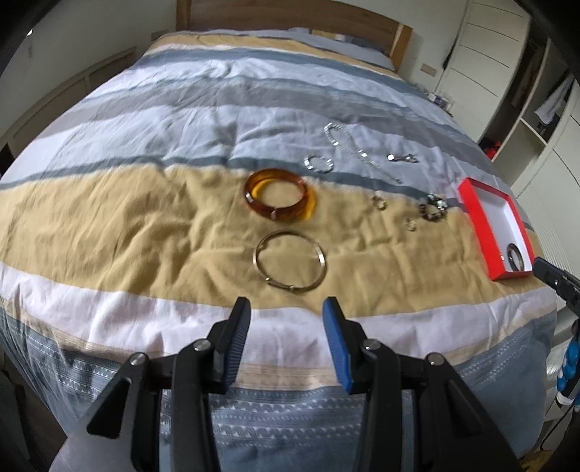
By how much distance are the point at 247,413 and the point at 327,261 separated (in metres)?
0.16

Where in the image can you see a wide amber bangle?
(280, 199)

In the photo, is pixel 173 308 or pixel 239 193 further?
pixel 239 193

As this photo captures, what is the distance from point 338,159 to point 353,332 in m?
0.29

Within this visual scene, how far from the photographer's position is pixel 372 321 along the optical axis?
19.2 cm

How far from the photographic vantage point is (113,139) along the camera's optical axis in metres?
0.28

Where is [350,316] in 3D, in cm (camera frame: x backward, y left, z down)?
(-19.3, -5.8, 6.6)

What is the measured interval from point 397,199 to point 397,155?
0.455 ft

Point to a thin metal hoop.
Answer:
[289, 261]

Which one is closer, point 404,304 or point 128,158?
point 404,304

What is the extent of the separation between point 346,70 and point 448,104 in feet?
4.34

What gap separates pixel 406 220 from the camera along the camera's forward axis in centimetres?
27.7

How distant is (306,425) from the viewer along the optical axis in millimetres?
116

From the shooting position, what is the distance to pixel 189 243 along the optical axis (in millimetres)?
205

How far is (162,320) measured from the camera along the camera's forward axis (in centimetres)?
15.9

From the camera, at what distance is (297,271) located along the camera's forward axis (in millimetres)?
211

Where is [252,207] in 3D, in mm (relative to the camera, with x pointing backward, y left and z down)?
(-235, 38, -39)

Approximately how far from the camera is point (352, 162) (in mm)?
322
